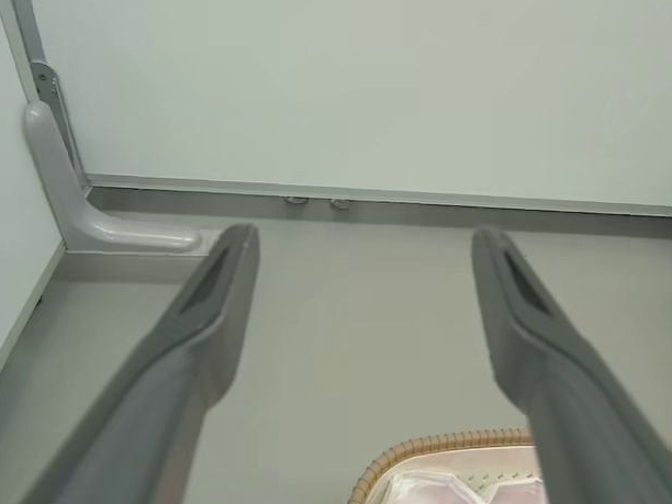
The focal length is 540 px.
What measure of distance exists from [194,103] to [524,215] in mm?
533

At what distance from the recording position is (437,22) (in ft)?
1.91

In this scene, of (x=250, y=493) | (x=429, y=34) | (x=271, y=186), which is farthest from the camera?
(x=271, y=186)

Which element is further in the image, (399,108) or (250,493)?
(399,108)

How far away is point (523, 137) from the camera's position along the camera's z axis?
688 millimetres

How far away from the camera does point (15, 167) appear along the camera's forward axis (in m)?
0.51

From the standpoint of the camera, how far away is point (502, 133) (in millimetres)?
683

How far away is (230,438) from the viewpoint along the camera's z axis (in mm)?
559

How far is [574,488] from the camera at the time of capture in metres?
0.07

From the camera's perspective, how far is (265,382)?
60.7 cm

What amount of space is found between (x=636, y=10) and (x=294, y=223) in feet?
1.69

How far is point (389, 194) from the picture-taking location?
29.46 inches

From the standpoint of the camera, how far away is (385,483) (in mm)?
402

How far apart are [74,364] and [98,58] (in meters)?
0.34

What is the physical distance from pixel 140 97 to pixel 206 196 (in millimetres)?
222

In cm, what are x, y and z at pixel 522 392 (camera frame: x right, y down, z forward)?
(2.9, 2.2, 8.5)

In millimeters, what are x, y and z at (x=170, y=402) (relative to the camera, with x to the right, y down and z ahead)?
(-22, 20, 73)

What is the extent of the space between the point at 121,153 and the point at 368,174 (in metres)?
0.32

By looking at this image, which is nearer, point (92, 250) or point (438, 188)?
point (92, 250)

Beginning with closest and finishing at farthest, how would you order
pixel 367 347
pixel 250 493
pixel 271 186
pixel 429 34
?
1. pixel 250 493
2. pixel 429 34
3. pixel 367 347
4. pixel 271 186

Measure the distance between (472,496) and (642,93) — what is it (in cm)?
52.7

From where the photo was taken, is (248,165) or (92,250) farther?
(248,165)

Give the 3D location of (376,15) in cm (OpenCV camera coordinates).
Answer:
(4.5, -26.2, 57.5)
